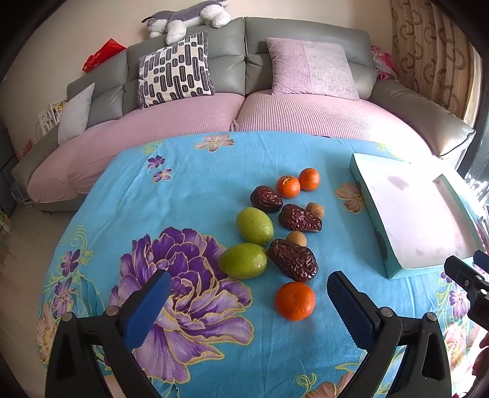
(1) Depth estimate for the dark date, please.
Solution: 7.0 inches
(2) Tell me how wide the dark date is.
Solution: 1.3 inches
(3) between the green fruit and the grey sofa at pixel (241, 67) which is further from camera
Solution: The grey sofa
